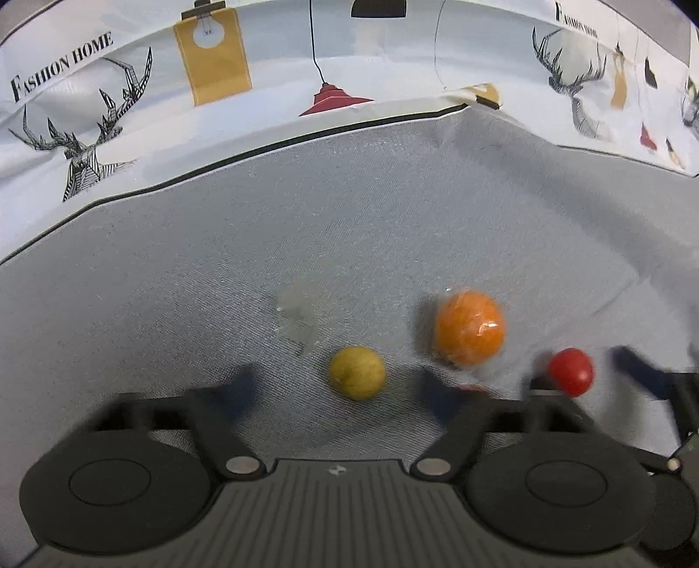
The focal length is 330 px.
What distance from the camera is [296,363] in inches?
6.28

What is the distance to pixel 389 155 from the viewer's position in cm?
22.5

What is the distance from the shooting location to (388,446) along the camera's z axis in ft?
0.47

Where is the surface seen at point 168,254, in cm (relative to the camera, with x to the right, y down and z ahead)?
(-11.0, -2.4, 18.5)

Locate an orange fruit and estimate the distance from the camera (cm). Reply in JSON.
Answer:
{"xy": [471, 328], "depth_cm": 14.4}

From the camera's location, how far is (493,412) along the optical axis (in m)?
0.08

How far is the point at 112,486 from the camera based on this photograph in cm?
4.3

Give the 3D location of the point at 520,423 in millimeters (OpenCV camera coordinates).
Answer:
(51, 38, 78)

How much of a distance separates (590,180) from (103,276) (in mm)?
388

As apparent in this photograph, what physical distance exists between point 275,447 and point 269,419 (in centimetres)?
1.4

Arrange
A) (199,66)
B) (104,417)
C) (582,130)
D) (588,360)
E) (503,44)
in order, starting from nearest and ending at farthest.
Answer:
(104,417)
(588,360)
(199,66)
(503,44)
(582,130)

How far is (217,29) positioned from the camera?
0.690ft

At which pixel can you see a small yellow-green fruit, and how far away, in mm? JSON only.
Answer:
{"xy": [357, 372], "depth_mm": 145}

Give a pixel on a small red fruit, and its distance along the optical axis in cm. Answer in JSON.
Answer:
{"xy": [570, 372], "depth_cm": 14.6}

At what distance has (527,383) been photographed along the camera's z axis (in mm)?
158

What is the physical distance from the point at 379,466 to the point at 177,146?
26.8 cm

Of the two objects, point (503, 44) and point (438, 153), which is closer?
point (438, 153)

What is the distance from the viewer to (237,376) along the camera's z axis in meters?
0.15

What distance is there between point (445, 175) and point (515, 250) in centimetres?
7.5

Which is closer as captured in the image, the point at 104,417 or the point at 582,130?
the point at 104,417
